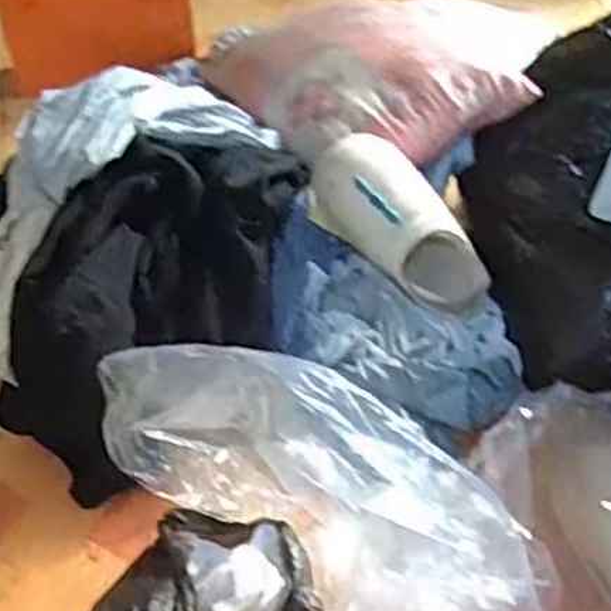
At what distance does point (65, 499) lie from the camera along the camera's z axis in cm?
99.7

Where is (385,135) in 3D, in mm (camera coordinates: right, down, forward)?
(100, -214, 1135)

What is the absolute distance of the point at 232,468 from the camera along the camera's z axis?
0.915 metres

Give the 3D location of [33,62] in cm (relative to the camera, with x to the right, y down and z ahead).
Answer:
(-45.8, -40.7, 149.2)

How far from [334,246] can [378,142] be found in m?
0.162

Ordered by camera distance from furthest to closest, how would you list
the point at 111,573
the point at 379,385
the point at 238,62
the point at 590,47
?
the point at 238,62 → the point at 590,47 → the point at 379,385 → the point at 111,573

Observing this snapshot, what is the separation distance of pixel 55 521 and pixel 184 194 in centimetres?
41.0

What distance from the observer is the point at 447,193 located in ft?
4.423

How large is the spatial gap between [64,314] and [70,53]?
729mm

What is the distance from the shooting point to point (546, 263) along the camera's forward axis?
111.1 cm

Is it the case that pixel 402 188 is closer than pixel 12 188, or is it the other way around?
pixel 402 188

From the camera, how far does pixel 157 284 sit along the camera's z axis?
1024mm

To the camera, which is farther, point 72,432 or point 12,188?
point 12,188

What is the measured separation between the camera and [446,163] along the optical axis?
1.231 m

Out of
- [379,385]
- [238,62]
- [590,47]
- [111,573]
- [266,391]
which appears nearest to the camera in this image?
[266,391]

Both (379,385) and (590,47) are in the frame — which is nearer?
(379,385)

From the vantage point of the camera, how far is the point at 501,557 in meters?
0.805

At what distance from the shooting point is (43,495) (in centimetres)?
100.3

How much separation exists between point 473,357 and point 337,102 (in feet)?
1.246

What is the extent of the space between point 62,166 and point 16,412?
12.63 inches

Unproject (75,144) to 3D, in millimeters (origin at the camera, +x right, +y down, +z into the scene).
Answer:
(-290, -202, 1115)

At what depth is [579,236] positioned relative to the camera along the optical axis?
108.8 cm

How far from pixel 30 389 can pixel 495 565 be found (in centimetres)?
53.3
